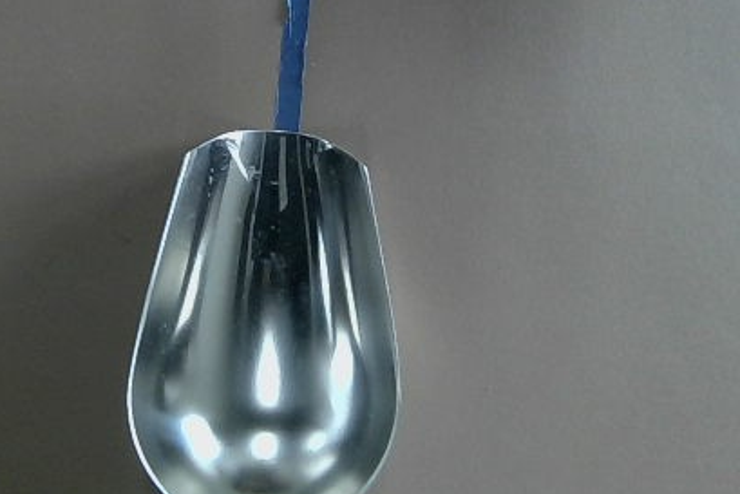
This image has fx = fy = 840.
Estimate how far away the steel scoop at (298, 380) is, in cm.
31.7
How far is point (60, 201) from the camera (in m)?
0.345
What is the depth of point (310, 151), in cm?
33.2
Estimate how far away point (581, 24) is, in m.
0.334
